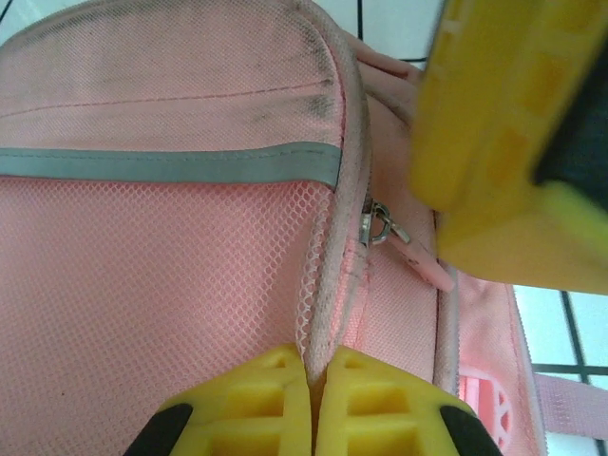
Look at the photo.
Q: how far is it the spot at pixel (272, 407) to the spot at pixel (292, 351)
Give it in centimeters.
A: About 1.7 cm, straight-line.
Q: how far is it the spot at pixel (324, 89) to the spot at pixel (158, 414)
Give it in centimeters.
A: About 8.0 cm, straight-line.
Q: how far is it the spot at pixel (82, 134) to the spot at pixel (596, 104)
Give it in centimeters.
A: About 13.9 cm, straight-line.
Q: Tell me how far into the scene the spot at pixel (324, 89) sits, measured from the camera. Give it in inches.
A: Estimated at 3.7 in.
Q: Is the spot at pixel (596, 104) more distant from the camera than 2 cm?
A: yes
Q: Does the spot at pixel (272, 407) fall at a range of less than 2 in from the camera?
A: no
